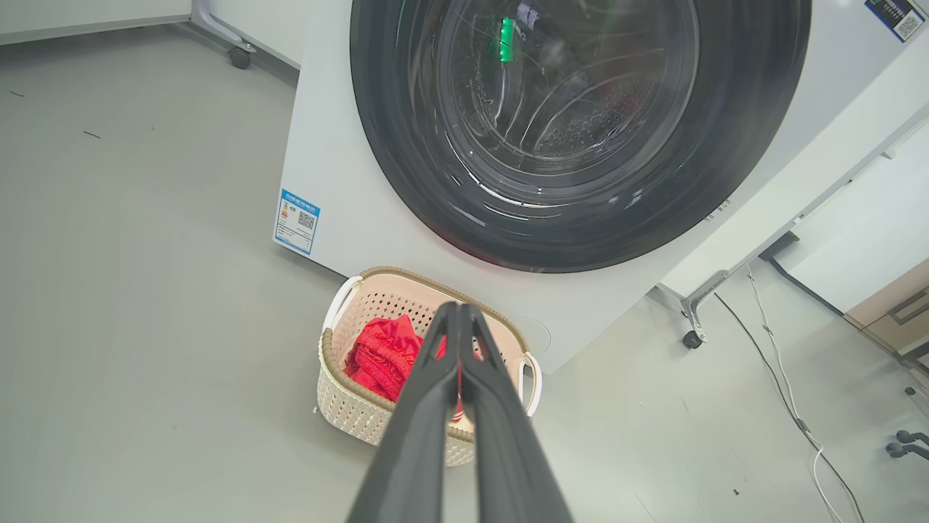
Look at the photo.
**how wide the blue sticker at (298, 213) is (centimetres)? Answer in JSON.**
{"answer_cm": 6.8}

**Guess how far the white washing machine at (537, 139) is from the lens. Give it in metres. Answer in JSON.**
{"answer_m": 0.480}

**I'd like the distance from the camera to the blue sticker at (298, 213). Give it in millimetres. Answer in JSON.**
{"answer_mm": 558}

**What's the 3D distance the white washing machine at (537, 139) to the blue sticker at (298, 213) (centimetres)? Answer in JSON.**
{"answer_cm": 38.2}

